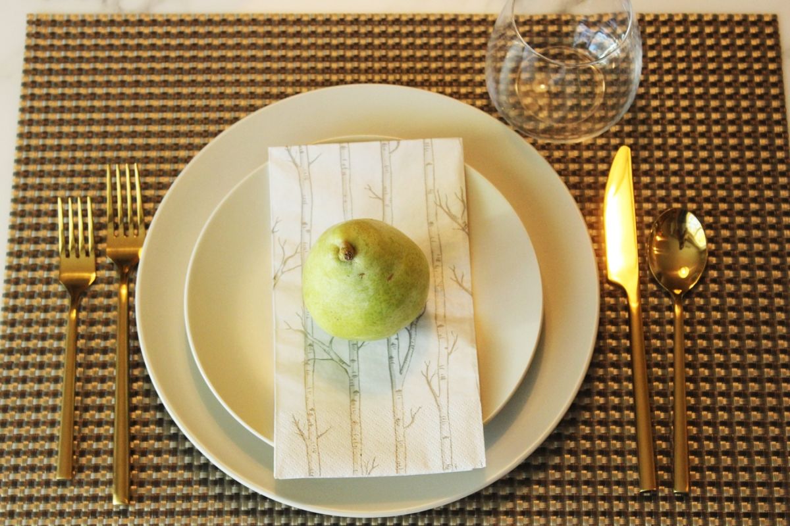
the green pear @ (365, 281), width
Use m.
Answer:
0.069 m
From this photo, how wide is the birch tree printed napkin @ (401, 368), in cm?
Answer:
11.5 cm
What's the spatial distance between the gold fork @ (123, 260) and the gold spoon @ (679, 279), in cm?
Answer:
35.2 cm
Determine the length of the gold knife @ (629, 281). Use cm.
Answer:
21.5 cm
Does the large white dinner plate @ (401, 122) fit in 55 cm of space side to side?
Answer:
yes
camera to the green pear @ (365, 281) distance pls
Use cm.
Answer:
60.9 cm
